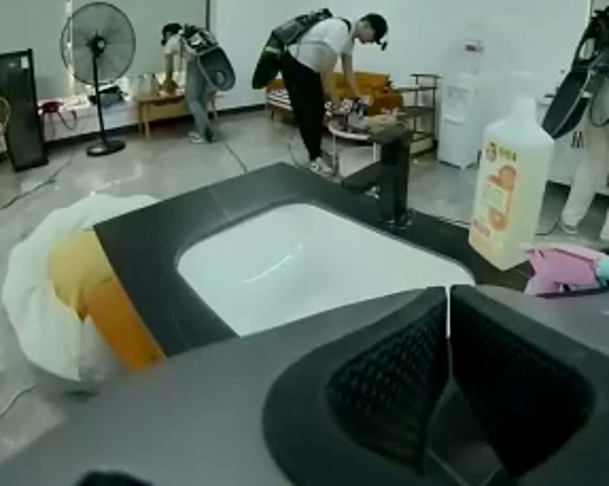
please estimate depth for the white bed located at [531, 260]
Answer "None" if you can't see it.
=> None
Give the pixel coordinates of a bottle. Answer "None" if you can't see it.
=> [563, 270]
